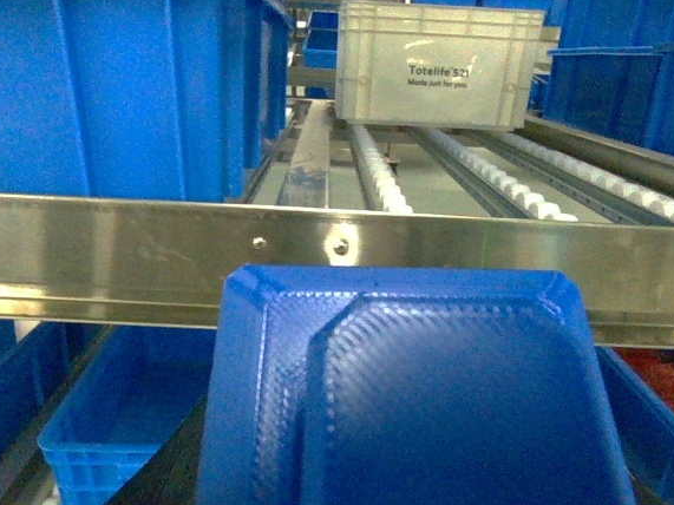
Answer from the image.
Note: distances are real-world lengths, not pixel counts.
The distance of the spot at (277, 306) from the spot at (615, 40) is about 1.11 metres.
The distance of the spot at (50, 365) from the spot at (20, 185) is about 0.74 metres.
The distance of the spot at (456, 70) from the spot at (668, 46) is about 0.35 metres.
